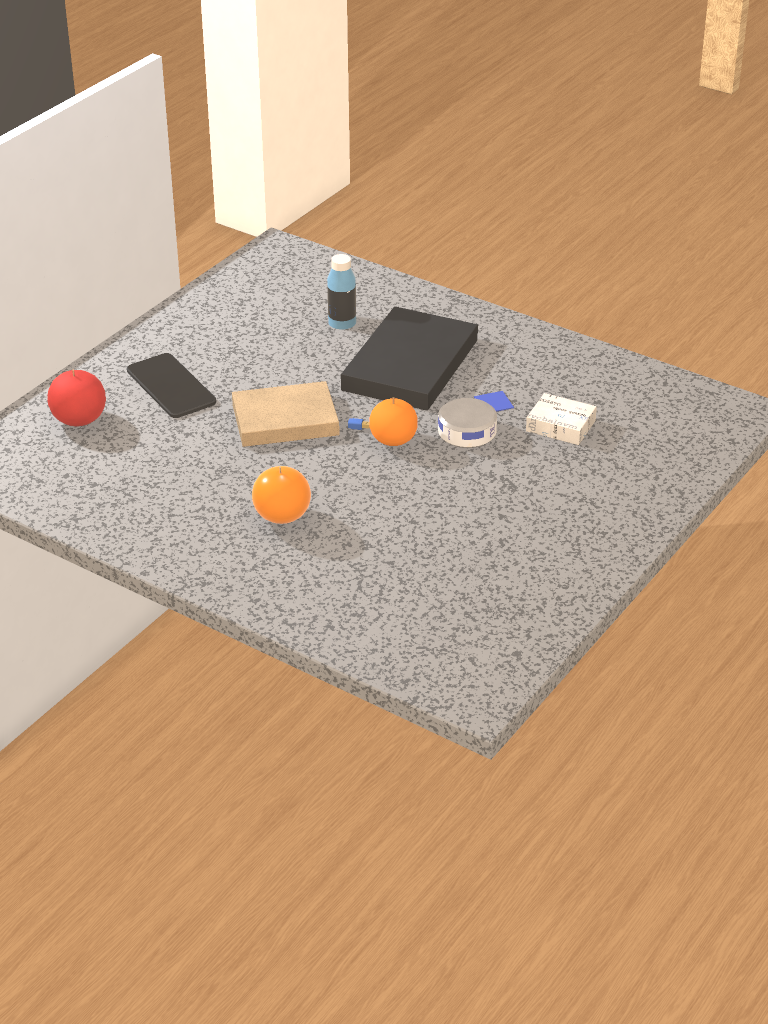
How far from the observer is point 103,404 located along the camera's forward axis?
276.9cm

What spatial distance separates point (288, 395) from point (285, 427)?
8.2 cm

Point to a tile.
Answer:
(496,400)

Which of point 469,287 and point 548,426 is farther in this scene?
point 469,287

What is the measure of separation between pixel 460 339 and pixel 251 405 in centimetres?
35.3

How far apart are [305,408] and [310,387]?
5.5 cm

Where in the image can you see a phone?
[171, 385]

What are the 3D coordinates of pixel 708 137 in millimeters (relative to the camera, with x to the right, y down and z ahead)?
(932, -1076, 5469)

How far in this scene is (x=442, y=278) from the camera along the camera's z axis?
4853mm

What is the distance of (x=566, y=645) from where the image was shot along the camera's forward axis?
2.40 meters

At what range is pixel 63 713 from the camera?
3596 millimetres

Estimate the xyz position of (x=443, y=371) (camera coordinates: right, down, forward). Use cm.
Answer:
(8.9, -21.0, 284.3)

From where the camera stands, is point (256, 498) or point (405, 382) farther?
point (405, 382)

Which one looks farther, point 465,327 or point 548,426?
point 465,327

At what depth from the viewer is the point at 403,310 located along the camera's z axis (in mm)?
2980

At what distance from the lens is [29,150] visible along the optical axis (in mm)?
3015

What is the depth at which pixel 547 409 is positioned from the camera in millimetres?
2770

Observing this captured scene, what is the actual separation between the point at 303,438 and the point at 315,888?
899 millimetres

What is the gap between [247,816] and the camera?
3.38 meters
